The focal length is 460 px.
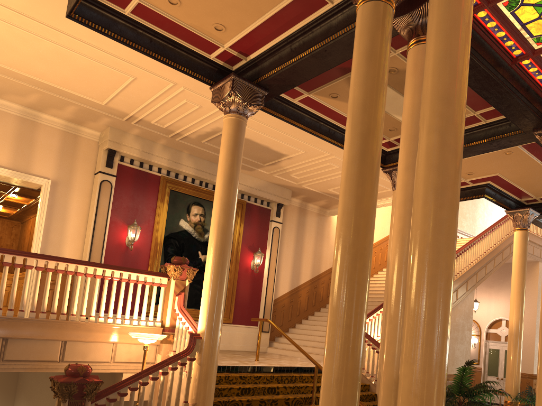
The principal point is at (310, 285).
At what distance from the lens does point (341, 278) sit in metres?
4.01

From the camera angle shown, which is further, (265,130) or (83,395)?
(265,130)

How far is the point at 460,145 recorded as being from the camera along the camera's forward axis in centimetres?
352

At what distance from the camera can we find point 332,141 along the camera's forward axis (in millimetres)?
8934

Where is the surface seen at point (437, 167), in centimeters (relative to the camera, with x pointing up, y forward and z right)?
(88, 345, 97)

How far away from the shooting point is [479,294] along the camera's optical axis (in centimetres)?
1962

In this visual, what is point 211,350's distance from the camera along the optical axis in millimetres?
6620

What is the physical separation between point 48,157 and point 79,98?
174 centimetres

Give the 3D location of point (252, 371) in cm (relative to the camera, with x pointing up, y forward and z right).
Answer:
(-159, 844, -99)

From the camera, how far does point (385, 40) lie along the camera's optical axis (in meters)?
4.24

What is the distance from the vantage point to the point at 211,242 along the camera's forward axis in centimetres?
677

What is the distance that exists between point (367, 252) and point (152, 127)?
7.76m

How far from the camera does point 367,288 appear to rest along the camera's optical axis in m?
4.06

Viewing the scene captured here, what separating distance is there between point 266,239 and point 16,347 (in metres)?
8.05

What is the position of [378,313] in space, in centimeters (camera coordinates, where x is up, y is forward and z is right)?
(-70, 1123, 174)

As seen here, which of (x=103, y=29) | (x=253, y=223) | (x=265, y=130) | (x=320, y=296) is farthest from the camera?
(x=320, y=296)

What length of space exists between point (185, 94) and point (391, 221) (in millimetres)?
4788

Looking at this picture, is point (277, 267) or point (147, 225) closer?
point (147, 225)

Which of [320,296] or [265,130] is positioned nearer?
[265,130]

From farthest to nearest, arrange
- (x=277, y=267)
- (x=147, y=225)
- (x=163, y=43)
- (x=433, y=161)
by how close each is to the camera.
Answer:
(x=277, y=267) → (x=147, y=225) → (x=163, y=43) → (x=433, y=161)

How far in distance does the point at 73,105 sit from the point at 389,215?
11.6 meters

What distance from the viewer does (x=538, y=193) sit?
11626mm

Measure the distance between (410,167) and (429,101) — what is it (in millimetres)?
1134
